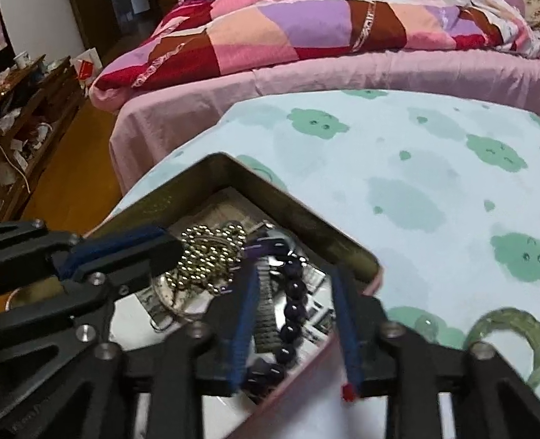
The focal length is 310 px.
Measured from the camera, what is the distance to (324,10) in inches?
27.56

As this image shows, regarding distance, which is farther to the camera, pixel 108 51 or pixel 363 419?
pixel 108 51

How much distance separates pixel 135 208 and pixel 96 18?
366.0cm

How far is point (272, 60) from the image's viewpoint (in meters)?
0.715

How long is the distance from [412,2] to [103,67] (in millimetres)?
2871

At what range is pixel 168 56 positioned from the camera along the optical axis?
70.7 centimetres

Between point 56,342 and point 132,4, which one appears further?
point 132,4

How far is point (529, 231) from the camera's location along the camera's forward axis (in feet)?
0.602

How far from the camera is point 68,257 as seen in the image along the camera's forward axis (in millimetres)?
113

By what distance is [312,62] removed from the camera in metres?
0.719

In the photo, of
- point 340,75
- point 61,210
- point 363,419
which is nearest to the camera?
point 363,419

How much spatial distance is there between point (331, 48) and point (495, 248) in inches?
28.31

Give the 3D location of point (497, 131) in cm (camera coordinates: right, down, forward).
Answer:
(24.6, -9.1, 25.3)

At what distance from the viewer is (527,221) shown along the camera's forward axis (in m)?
0.188

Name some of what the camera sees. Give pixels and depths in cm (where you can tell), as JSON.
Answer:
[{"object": "purple bracelet", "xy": [288, 333]}, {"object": "tin", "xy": [300, 214], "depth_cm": 18.8}, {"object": "green jade bangle", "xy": [535, 333]}, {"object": "cluttered low shelf", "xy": [1, 124]}, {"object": "bed", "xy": [350, 19], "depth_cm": 69.7}]

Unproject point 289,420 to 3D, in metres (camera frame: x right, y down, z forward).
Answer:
(0.009, 0.113, 0.144)

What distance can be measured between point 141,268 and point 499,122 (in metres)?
0.366

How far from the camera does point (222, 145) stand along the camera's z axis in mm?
291
